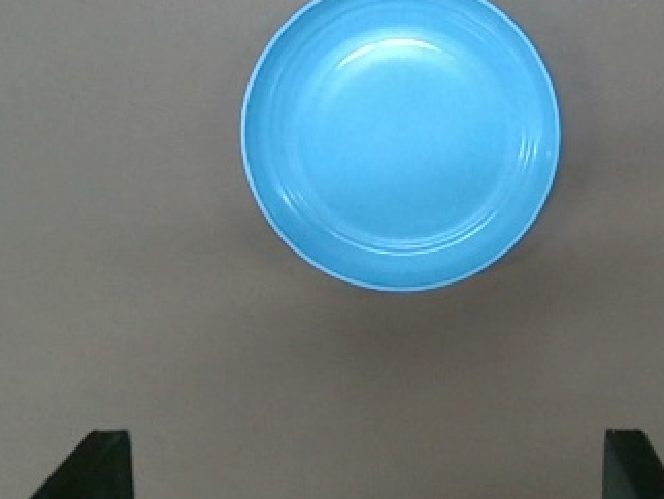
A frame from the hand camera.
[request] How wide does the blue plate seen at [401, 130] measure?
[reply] 19.7 centimeters
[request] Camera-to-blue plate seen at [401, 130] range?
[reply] 51.1 centimeters
